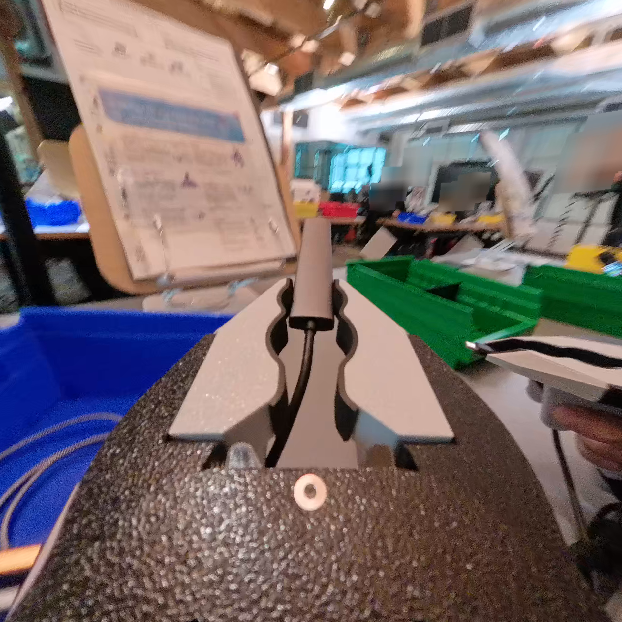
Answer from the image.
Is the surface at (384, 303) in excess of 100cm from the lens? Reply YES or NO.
NO.
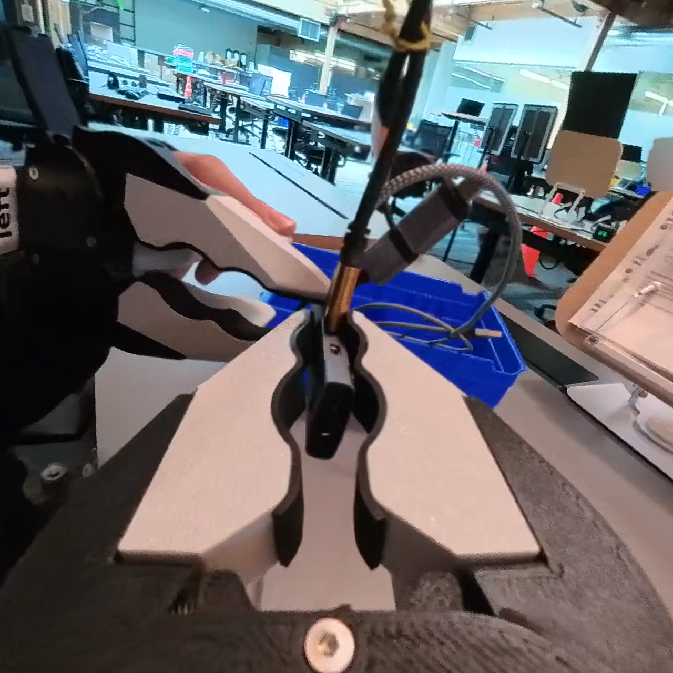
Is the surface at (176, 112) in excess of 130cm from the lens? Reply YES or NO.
YES.
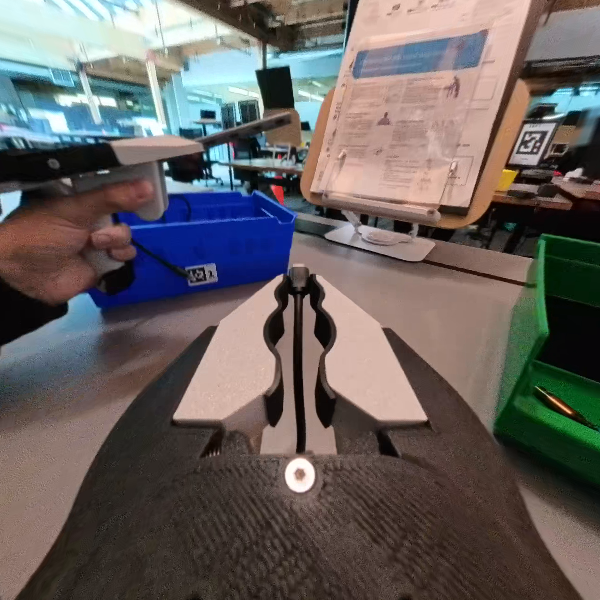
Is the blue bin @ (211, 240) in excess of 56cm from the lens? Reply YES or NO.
NO.
